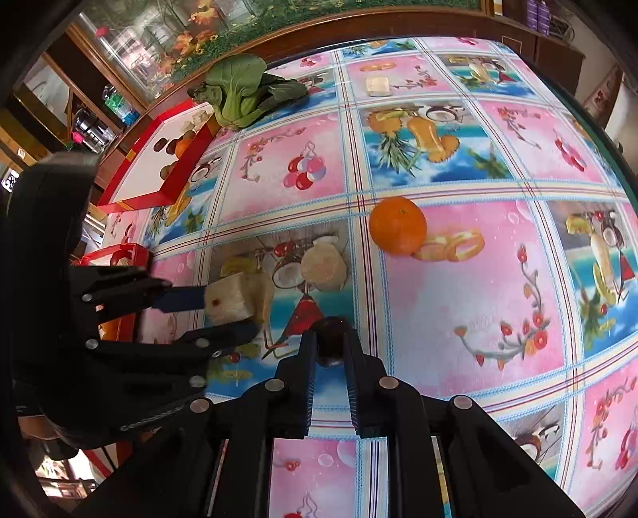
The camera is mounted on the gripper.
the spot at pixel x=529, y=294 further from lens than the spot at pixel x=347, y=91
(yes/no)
no
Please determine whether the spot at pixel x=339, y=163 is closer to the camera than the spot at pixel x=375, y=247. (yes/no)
no
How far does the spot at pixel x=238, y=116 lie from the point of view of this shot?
Its depth is about 25.1 cm.
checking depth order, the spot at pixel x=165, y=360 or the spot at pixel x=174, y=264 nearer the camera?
The spot at pixel x=165, y=360 is the nearer one.
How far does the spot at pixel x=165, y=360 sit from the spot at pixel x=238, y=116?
29.1 cm
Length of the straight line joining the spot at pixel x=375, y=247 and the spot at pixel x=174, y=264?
It's about 19.7 cm.
